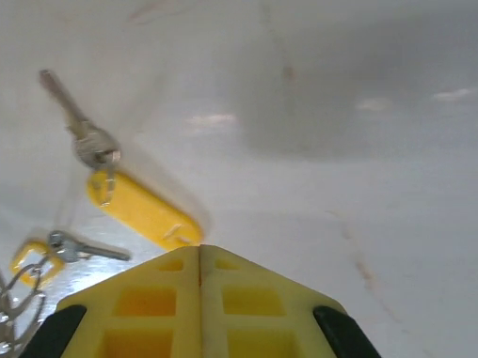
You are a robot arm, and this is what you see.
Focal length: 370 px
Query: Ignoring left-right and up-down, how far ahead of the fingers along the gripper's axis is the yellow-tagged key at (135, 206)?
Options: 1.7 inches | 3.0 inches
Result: 1.7 inches
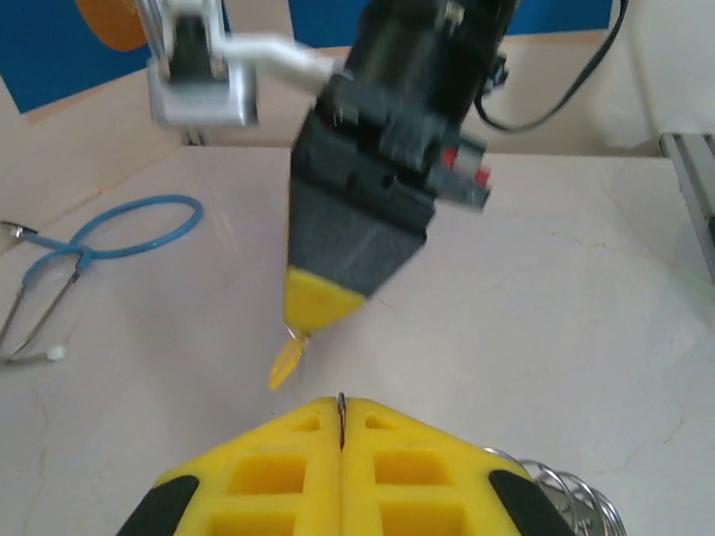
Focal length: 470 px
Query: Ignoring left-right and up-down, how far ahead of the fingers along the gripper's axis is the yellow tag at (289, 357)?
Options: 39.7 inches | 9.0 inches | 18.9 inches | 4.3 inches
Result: 4.3 inches
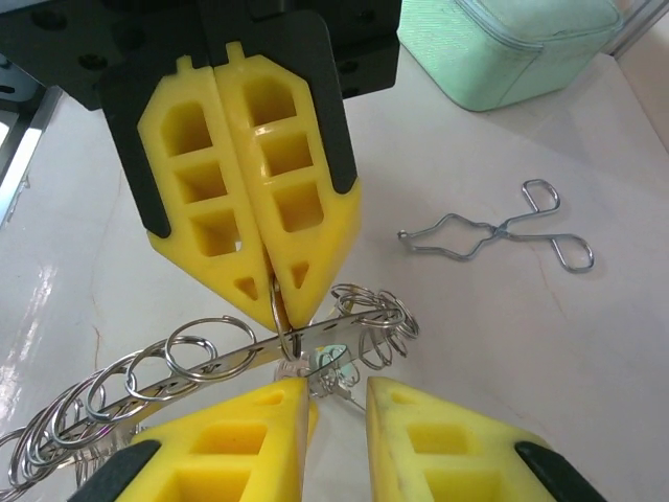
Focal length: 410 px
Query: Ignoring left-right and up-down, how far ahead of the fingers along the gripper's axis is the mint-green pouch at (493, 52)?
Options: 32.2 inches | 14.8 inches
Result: 14.8 inches
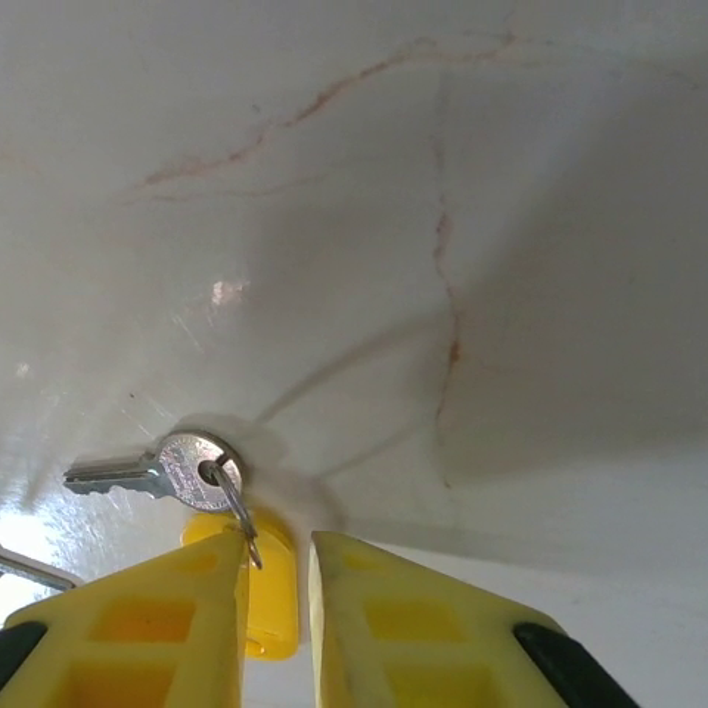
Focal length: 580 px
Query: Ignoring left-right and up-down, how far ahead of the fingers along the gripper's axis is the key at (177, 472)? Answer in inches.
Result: 0.5 inches.
